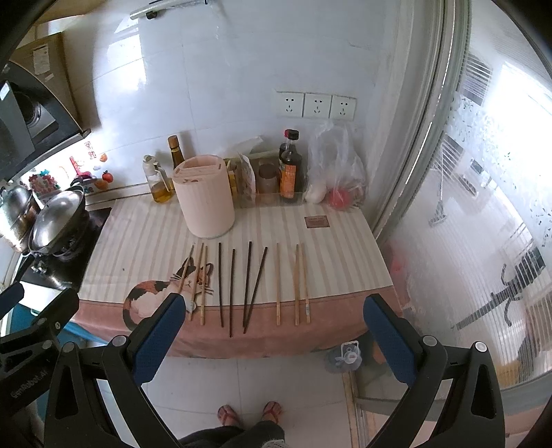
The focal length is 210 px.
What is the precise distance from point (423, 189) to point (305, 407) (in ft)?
4.095

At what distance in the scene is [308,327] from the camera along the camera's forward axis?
0.471m

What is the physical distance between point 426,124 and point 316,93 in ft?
1.124

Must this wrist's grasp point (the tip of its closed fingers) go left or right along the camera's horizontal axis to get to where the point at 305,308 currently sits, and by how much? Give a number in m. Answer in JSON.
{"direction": "right", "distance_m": 0.066}

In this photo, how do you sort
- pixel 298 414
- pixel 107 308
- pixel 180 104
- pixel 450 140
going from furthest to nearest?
pixel 298 414 > pixel 180 104 > pixel 107 308 > pixel 450 140

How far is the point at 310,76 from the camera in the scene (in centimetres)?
50.8

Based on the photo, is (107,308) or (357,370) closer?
(107,308)

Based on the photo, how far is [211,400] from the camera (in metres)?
0.938

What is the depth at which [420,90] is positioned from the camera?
0.390 metres

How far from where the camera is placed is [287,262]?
58.0 centimetres

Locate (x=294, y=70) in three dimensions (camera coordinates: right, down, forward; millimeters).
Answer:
(49, -475, 491)

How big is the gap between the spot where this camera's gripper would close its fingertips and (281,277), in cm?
42.9

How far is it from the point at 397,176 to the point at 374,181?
84 mm

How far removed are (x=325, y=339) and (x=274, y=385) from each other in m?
0.801

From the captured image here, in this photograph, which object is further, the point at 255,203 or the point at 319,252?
the point at 255,203

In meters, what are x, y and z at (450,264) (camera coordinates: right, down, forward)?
(0.476, 0.084, 0.448)

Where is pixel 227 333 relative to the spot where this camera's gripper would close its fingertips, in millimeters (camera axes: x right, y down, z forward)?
(-116, 196, 324)

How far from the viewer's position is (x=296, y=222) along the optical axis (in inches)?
26.35

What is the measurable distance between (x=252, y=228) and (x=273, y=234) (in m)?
0.069

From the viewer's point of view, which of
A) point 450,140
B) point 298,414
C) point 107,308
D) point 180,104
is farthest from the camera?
point 298,414

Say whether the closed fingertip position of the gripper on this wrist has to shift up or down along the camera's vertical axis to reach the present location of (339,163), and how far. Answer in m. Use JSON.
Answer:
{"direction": "up", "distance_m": 0.247}

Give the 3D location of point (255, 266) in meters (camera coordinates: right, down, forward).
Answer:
(-0.058, 0.088, 0.568)

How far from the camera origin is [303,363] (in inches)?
44.04

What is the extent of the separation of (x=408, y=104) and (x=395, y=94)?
4.6 cm

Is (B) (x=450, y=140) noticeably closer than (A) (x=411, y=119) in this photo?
Yes

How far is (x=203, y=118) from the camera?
1.904 ft

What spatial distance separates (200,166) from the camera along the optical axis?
520mm
